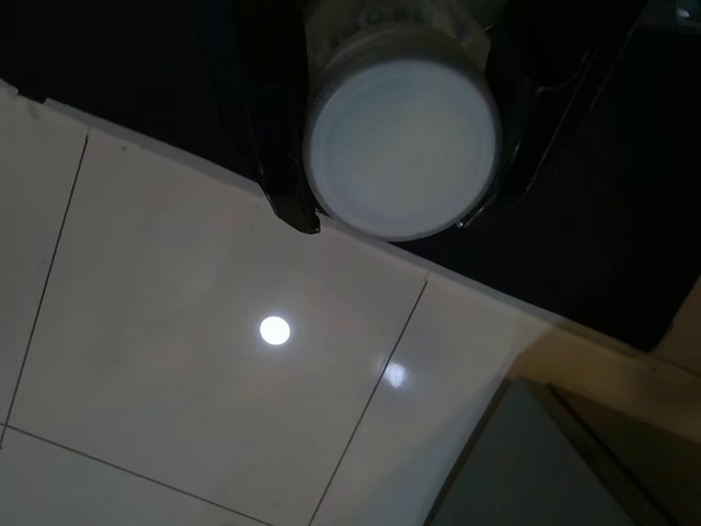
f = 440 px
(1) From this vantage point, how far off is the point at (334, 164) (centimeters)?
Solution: approx. 7.3 cm
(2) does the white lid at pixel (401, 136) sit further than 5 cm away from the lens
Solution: yes
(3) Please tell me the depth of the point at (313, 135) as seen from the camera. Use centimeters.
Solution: approx. 7.0 cm
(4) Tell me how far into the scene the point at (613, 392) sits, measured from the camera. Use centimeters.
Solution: approx. 82.1 cm
